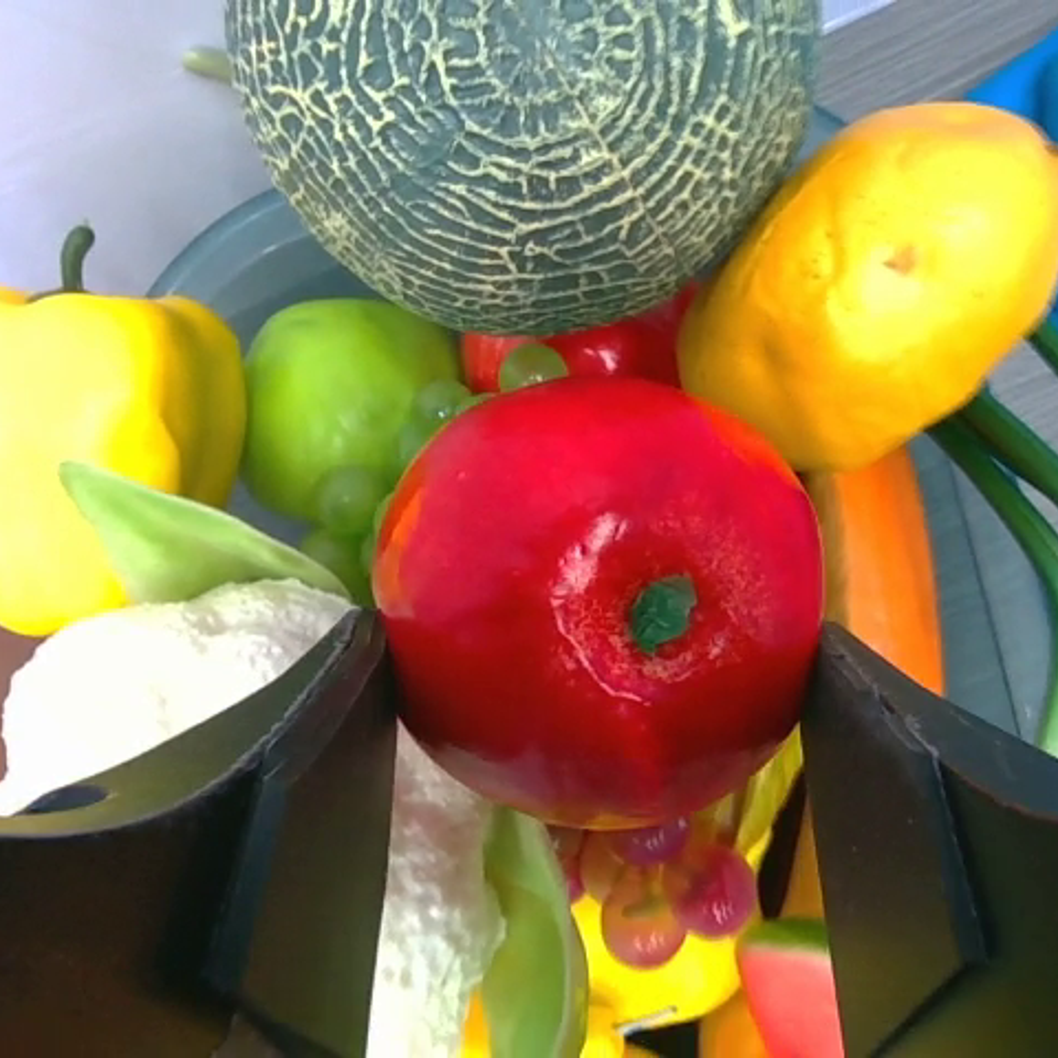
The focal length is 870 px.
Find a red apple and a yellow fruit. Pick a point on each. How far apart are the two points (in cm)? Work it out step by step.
Red apple: at (602, 574), depth ~ 11.4 cm
Yellow fruit: at (911, 252), depth ~ 15.6 cm
Difference in the image plane ~ 7.9 cm
Depth difference = 15.6 - 11.4 = 4.2 cm
Total distance = sqrt(difference in the image plane**2 + depth difference**2) = sqrt(7.9**2 + 4.2**2) = 8.9 cm
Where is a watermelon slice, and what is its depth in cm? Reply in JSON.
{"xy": [783, 953], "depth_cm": 18.5}
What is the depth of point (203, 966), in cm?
6.9
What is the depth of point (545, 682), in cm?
11.5
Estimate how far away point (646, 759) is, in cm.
11.8
